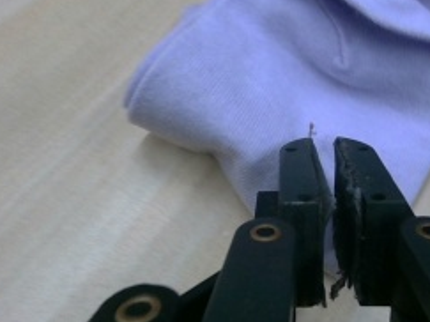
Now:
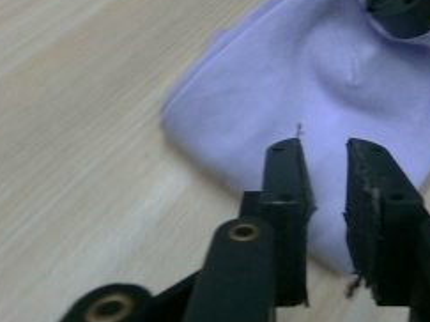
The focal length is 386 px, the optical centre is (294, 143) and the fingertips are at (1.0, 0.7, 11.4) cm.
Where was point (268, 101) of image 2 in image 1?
[254, 82]
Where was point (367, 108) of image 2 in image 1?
[361, 90]
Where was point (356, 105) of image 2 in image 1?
[349, 86]
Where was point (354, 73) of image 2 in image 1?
[341, 54]
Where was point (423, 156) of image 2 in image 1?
[426, 147]
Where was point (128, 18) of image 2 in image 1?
out of view
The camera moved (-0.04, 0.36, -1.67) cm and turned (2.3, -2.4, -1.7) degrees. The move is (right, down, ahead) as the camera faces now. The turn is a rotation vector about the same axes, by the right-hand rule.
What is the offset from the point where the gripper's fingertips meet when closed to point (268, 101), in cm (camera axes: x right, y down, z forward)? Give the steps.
Match in image 1: (254, 82)
Lens distortion: small
With the camera's turn undone = (254, 82) rotated by (-2.3, 2.4, 1.7) degrees = (272, 97)
Parallax in x = 272 - 268 = 4 px, too small to triangulate
Estimated depth ~ 12.6 cm
Right of the camera = (x - centre x) * depth / focal length = (268 - 294) * 12.6 / 386 = -0.8 cm
Down from the camera = (y - centre y) * depth / focal length = (101 - 143) * 12.6 / 386 = -1.4 cm
From the fingertips = (right, down, depth) - fingertips = (-0.8, -1.4, 12.6) - (1.0, 0.7, 11.4) = (-1.8, -2.1, 1.2) cm
Would closing now pinch that exact spot? no
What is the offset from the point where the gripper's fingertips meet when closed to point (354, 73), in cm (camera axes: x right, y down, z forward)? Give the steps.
Match in image 1: (341, 54)
Lens distortion: small
With the camera's turn undone = (341, 54) rotated by (-2.3, 2.4, 1.7) degrees = (359, 71)
Parallax in x = 359 - 354 = 5 px, too small to triangulate
Estimated depth ~ 13.6 cm
Right of the camera = (x - centre x) * depth / focal length = (354 - 294) * 13.6 / 386 = 2.1 cm
Down from the camera = (y - centre y) * depth / focal length = (73 - 143) * 13.6 / 386 = -2.5 cm
From the fingertips = (right, down, depth) - fingertips = (2.1, -2.5, 13.6) - (1.0, 0.7, 11.4) = (1.1, -3.2, 2.2) cm
Would closing now pinch that exact spot? no
